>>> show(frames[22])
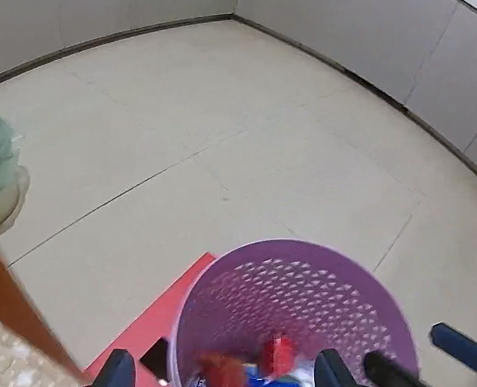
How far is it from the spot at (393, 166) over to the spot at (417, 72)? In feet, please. approx 2.1 feet
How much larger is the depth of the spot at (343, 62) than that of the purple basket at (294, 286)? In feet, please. It's 4.6 feet farther away.
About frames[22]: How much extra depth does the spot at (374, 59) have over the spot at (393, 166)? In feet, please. 1.2 feet farther.
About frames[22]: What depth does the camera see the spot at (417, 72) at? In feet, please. 4.8 feet from the camera.
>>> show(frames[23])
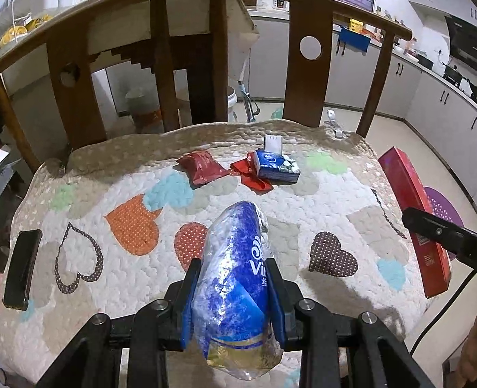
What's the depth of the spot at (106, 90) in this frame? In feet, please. Roughly 4.1 feet from the viewpoint.
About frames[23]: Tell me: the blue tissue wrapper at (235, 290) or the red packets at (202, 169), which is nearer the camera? The blue tissue wrapper is closest.
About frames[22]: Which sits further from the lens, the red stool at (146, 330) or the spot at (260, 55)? The spot at (260, 55), it's more distant.
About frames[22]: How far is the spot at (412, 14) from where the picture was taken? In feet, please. It's roughly 4.4 feet from the lens.
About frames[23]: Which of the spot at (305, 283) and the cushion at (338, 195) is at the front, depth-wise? Closer: the spot at (305, 283)
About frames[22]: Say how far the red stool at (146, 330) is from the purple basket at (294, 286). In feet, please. ~0.8 feet
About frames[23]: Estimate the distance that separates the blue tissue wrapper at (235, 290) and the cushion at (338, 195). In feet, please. My estimate is 1.1 feet.
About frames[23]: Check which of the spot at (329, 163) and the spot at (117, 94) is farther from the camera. the spot at (117, 94)
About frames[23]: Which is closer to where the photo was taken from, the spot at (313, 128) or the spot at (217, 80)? It looks like the spot at (217, 80) is nearer.
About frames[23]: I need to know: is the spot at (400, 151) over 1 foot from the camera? no
